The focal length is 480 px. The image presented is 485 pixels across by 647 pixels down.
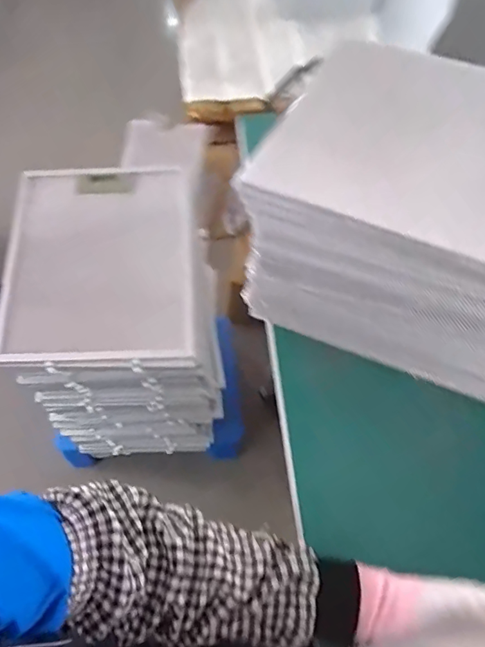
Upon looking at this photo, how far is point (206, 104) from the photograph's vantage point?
2076mm

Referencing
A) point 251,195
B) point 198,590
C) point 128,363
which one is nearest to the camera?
point 198,590

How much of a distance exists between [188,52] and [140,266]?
194.0 cm

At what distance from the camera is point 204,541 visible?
367 millimetres

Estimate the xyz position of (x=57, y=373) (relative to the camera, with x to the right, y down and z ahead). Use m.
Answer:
(-0.253, 0.067, 0.626)

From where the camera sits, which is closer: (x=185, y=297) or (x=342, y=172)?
(x=342, y=172)

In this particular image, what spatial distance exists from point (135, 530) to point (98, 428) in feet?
1.854

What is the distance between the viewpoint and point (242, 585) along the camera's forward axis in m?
0.355

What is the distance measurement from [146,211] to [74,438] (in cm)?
47.8

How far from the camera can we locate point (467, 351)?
51.1cm

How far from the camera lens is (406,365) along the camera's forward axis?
563mm

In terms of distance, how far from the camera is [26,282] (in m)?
0.626

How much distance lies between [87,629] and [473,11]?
6.731ft

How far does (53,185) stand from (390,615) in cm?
74.7

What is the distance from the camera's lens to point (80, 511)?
319 millimetres

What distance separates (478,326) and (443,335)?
1.31 inches

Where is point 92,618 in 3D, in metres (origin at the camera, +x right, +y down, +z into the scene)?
(-0.105, 0.207, 0.305)

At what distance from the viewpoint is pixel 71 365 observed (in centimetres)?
60.9

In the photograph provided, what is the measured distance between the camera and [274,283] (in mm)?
540

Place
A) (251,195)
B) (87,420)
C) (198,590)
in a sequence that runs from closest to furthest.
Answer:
(198,590) < (251,195) < (87,420)

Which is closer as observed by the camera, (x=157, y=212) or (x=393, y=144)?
(x=393, y=144)

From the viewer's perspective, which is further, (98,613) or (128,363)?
(128,363)

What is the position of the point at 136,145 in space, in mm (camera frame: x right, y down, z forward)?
(-442, -710, 2005)
